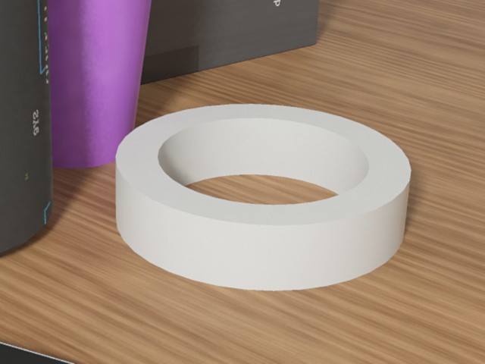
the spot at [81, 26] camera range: 44.2 cm.
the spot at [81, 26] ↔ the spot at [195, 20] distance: 13.1 cm.
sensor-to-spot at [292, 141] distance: 46.7 cm.
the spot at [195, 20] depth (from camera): 56.7 cm.
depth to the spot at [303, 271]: 39.3 cm.
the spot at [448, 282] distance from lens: 40.4 cm.
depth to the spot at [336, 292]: 39.5 cm.
